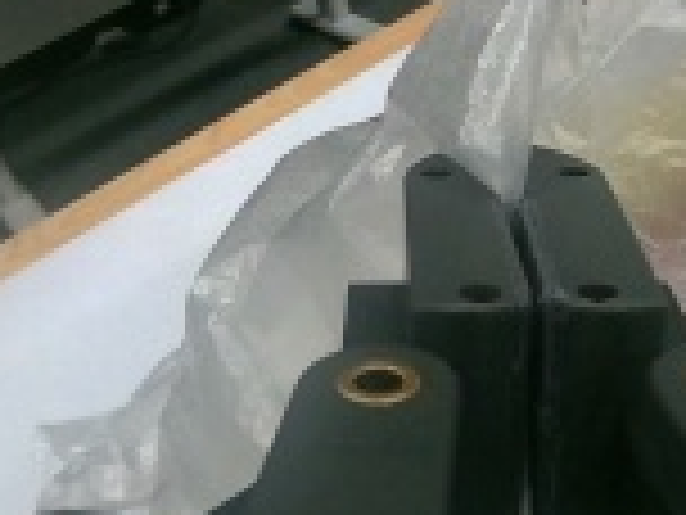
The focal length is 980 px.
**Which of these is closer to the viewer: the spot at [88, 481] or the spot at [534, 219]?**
spot at [534, 219]

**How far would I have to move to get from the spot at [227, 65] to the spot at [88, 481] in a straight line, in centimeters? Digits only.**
181.2

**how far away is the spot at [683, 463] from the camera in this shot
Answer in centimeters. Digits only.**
6.7

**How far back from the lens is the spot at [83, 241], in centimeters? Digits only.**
46.9

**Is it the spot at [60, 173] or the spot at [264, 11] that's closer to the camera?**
spot at [60, 173]

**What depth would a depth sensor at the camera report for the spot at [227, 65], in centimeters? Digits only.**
208.3

